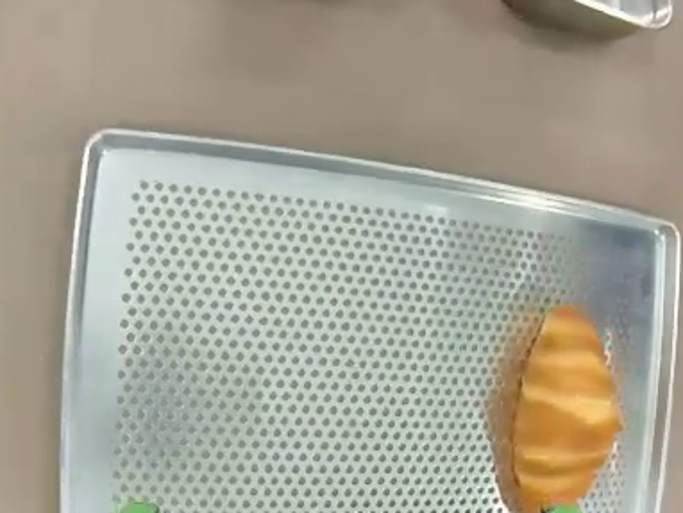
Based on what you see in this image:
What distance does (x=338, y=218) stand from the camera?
378 mm

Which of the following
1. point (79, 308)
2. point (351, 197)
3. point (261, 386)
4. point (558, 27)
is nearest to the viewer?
point (79, 308)

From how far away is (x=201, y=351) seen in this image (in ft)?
1.14

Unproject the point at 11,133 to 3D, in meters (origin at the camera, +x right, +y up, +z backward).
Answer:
(-0.186, 0.074, -0.333)

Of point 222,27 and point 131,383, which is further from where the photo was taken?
point 222,27

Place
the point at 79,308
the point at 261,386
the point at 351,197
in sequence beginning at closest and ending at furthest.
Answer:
the point at 79,308 < the point at 261,386 < the point at 351,197

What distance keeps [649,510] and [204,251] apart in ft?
1.19

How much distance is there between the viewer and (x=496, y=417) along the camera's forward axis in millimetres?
395

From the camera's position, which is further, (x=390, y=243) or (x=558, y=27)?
(x=558, y=27)

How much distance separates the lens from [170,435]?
0.34 m

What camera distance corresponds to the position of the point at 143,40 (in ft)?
1.18

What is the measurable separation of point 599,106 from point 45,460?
17.07 inches

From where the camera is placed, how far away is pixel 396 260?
0.39m

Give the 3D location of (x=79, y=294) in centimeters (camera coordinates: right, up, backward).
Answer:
(-14.0, -1.8, -32.9)

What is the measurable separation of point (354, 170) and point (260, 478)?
0.19 m

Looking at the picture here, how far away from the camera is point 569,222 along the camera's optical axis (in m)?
0.42

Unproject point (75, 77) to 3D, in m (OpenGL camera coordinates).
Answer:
(-0.152, 0.106, -0.346)

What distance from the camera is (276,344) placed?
0.36 metres

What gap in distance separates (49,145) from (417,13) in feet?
0.80

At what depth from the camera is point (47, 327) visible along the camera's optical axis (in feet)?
1.08

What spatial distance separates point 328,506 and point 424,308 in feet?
0.43

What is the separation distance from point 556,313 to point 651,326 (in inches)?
4.05
